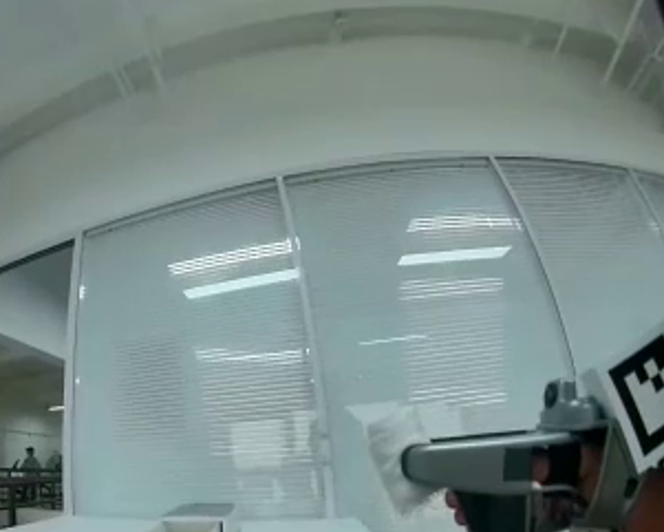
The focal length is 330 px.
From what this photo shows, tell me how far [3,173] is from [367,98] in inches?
96.44

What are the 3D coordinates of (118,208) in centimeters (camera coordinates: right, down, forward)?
(-103.3, -36.1, 151.7)

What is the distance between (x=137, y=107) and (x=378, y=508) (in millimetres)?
2508

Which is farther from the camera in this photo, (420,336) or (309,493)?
(420,336)

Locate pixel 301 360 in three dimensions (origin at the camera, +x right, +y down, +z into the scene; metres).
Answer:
(-0.101, 0.340, 1.213)

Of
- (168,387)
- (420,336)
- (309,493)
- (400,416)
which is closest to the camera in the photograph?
(400,416)

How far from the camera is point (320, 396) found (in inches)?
45.05

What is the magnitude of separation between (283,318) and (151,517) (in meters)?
0.936

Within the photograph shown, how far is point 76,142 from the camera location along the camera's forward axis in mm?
1826

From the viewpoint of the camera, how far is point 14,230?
1.464 meters

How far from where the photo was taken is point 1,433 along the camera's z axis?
4.206ft

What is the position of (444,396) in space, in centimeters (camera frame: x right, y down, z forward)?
(42.2, 43.0, 119.4)

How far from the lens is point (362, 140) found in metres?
1.753

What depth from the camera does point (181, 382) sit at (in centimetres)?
112.8

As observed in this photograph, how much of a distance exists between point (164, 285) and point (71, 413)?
2.358 ft

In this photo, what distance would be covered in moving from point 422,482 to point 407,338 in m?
1.100

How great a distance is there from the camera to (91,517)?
771mm

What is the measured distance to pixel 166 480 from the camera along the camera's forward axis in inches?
36.68

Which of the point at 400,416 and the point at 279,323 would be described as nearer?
the point at 400,416

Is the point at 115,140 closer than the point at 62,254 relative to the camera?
No

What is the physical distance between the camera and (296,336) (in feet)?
4.128

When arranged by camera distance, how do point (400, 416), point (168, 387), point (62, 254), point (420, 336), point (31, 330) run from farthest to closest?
point (31, 330) > point (62, 254) > point (420, 336) > point (168, 387) > point (400, 416)

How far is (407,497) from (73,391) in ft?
4.789
